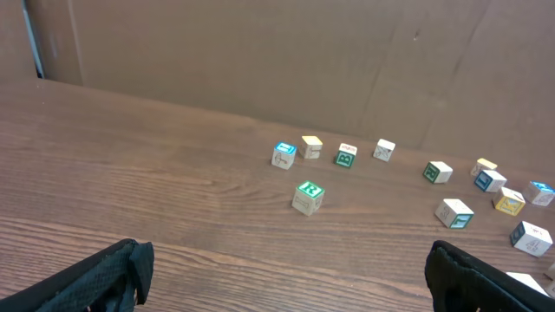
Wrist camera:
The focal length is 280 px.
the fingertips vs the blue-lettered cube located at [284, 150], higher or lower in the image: lower
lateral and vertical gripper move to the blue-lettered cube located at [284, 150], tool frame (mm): 9 right, 116 down
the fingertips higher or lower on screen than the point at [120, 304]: higher
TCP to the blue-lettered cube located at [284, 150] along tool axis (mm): 338
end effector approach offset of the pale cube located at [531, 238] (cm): 22
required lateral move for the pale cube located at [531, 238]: right
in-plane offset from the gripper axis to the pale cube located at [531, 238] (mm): 337 right, 189 down
